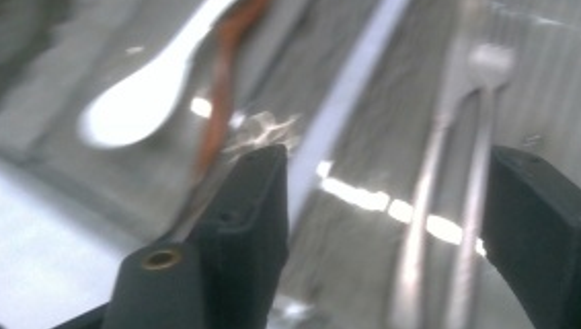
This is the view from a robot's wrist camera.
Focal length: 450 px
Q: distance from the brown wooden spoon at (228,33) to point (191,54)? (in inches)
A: roughly 1.0 inches
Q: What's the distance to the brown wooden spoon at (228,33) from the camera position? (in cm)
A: roughly 26.9 centimeters
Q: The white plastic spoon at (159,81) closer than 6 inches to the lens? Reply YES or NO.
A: NO
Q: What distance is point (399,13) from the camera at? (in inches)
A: roughly 10.4 inches
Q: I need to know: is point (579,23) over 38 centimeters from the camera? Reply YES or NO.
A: NO
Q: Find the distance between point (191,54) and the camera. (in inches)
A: roughly 10.6 inches
